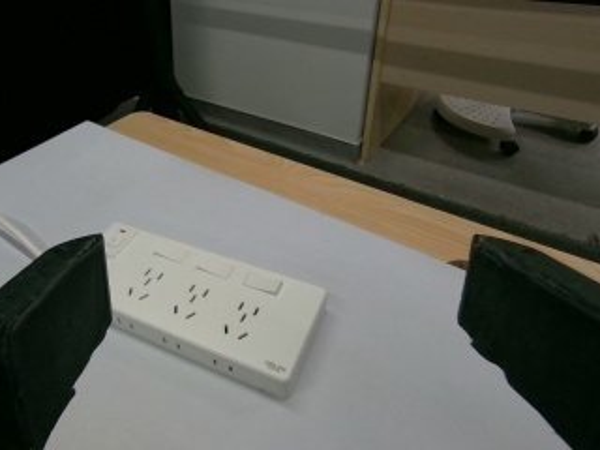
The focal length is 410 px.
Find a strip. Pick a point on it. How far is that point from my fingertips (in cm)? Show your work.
Where the fingertips would meet: pixel (279, 248), depth ≈ 11.2 cm
Strip: pixel (212, 312), depth ≈ 30.9 cm
Forward = object depth − fingertip depth = 30.9 − 11.2 = 19.7 cm
Right of the fingertips ≈ -3.4 cm
Down from the fingertips ≈ 6.0 cm
Distance = √(forward² + right² + down²) = √(19.7² + (-3.4)² + 6.0²) = 20.9 cm
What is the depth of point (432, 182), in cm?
149.9
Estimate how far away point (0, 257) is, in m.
0.405
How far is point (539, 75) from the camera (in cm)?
114.2
